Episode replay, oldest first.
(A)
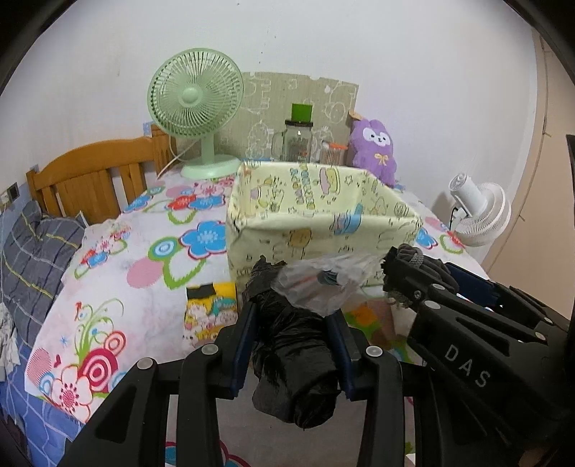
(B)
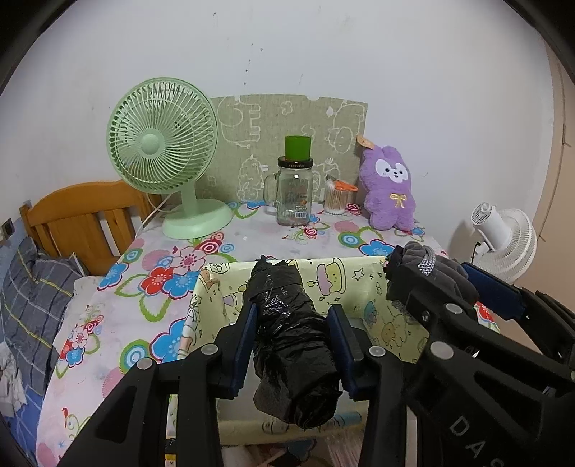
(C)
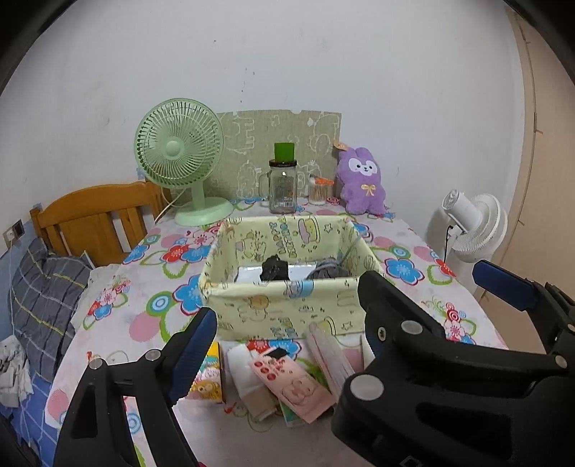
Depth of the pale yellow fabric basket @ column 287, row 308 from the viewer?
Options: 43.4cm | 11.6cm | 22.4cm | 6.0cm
22.4cm
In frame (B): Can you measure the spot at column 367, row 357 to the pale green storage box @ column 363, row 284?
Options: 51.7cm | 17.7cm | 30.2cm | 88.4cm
17.7cm
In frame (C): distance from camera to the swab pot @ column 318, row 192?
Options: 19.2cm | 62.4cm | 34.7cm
62.4cm
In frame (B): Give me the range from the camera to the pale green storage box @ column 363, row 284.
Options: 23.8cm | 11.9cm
23.8cm
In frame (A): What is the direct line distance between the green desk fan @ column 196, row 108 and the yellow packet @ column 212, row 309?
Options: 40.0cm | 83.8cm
40.0cm
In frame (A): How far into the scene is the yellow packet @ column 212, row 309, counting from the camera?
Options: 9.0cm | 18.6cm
18.6cm
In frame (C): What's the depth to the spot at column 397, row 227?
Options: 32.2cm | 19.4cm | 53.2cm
53.2cm
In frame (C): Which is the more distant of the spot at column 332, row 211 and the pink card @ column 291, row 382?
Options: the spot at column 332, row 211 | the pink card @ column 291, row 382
the spot at column 332, row 211
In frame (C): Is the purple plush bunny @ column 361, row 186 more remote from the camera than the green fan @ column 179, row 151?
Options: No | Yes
Yes
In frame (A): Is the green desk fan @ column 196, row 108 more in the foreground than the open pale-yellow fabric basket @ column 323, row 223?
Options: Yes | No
No
